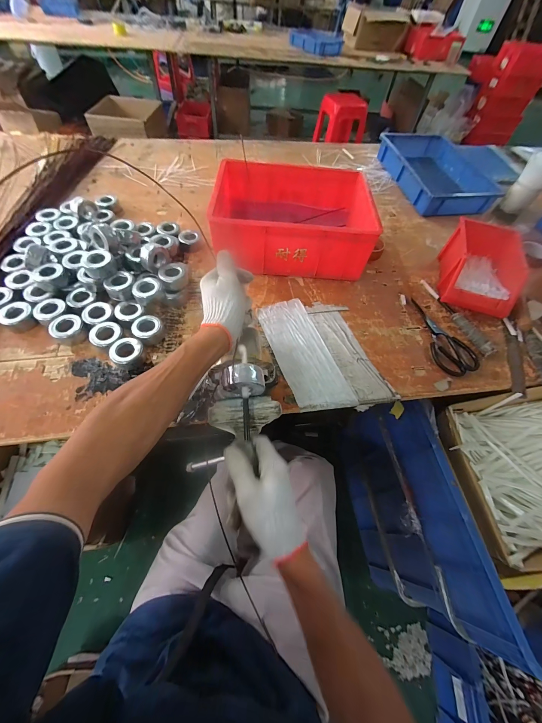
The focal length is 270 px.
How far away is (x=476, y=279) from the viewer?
68.3cm

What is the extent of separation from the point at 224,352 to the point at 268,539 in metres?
0.244

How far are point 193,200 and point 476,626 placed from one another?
1.328m

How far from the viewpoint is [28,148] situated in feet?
3.416

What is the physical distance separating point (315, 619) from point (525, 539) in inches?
20.56

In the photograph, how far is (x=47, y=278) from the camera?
1.956 ft

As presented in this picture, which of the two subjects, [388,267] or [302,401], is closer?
[302,401]

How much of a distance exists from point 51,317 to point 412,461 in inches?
36.00

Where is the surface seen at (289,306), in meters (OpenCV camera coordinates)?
(0.046, -0.137, 0.672)

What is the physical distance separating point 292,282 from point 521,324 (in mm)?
578

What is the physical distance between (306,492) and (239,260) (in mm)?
567

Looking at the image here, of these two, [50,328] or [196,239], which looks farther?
[196,239]

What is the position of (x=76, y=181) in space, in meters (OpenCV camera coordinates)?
(-0.677, -0.628, 0.934)

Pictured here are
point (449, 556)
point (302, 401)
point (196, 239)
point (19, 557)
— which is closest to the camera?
point (19, 557)

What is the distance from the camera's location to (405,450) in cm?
70.8

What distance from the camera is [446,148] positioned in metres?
1.126

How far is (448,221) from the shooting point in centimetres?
95.7

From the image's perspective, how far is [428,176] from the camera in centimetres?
111.6

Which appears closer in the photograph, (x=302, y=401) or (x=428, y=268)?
(x=302, y=401)

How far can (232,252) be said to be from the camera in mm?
660

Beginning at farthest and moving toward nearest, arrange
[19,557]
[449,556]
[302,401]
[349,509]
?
[349,509] > [449,556] > [302,401] > [19,557]

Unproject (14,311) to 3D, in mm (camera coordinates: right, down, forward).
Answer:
(-547, -106, 571)

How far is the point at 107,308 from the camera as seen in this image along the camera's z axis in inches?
23.44
